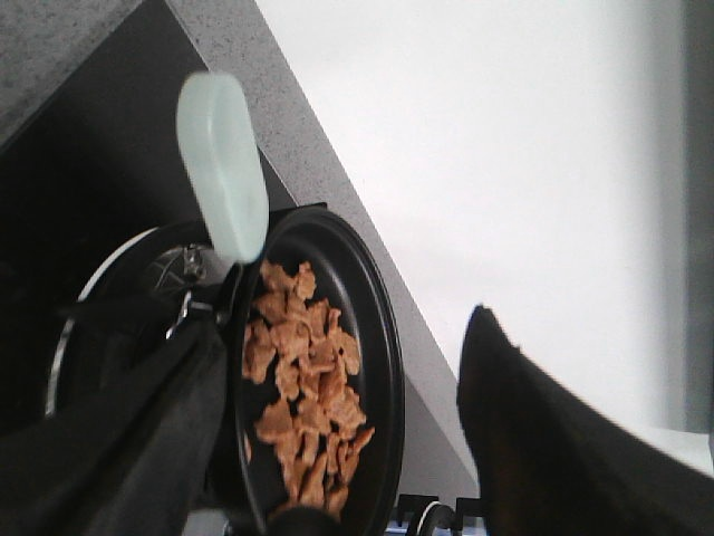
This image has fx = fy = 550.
Next, the distance between the meat located at [304, 381] and the pale handle located at [224, 168]. No need to be exact.
=> 14 centimeters
Is the spot at [19, 354] farther from the camera than the pale handle located at [224, 168]? Write 1 for yes and 0 for no.
=> 1
what is the distance from camera to the spot at [569, 310] minus the distance to the meat located at [304, 381]
No need to be exact.
=> 35 centimeters
